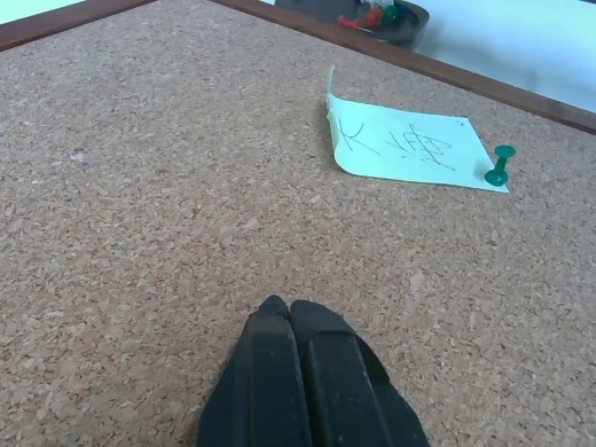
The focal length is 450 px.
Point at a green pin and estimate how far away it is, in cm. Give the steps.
Pixel: (502, 167)
Endpoints: (493, 185), (508, 145)
Size in the image = sqrt((508 - 493)^2 + (185 - 145)^2) = 43 px
Real size: about 1.5 cm
Distance = focal length * real size / size in the image = 450 * 1.5 / 43 = 15.7 cm
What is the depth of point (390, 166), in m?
0.16
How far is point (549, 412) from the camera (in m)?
0.10
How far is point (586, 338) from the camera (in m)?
0.12
